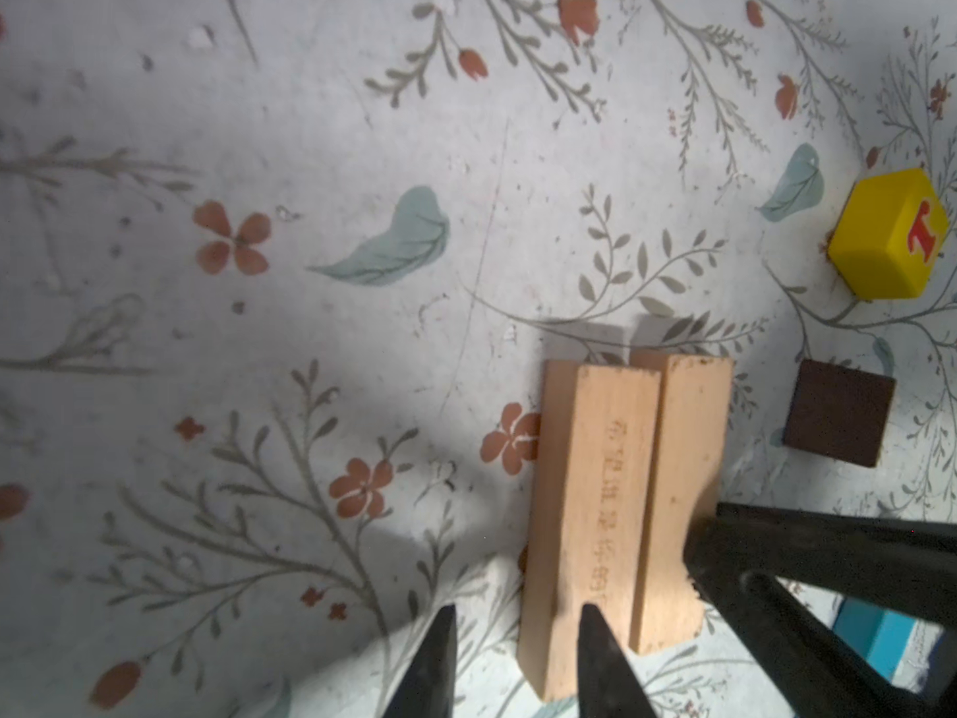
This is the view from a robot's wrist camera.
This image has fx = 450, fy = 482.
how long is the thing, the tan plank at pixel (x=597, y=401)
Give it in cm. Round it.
7
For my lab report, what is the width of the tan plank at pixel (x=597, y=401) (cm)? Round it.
3
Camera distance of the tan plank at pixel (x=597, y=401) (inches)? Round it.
4
